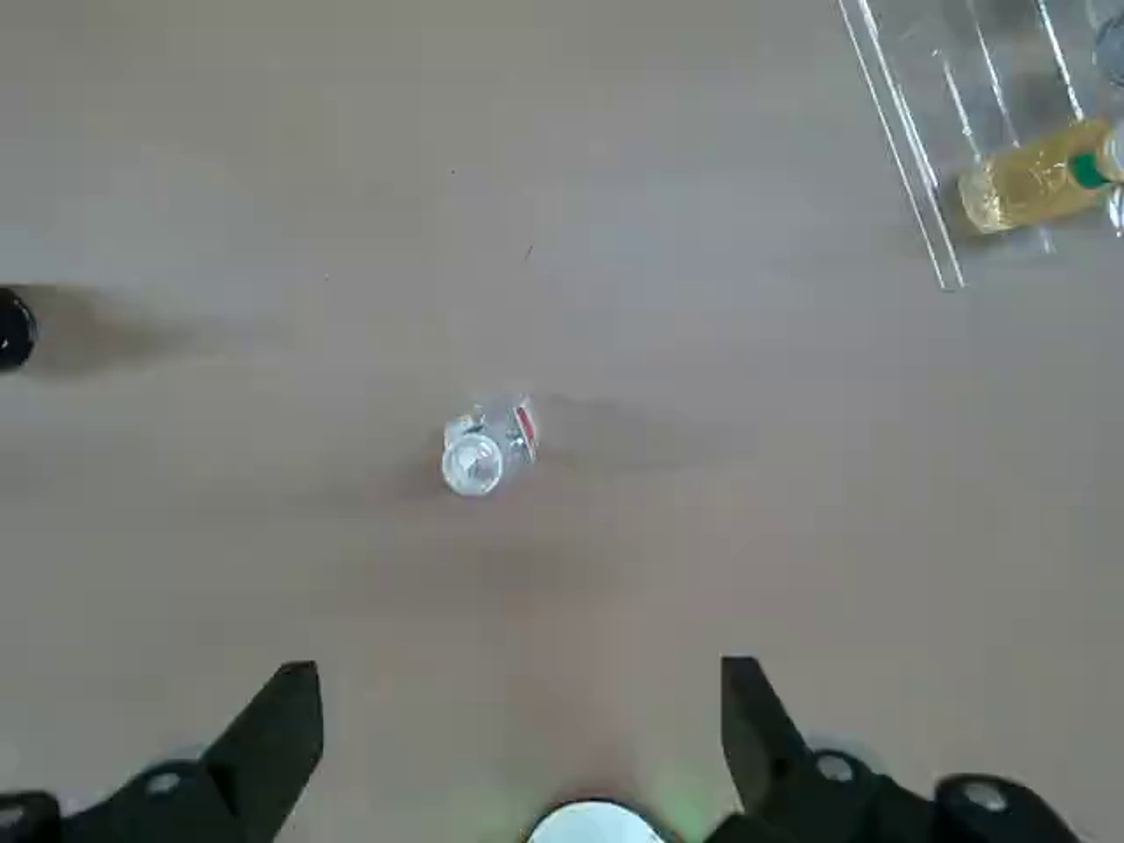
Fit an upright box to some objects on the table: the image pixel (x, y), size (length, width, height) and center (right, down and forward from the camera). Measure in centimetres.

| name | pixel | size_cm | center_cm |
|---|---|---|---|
| clear plastic bottle | [487, 446] | [5.6, 5.5, 19.5] | [-4.9, 1.0, 55.2] |

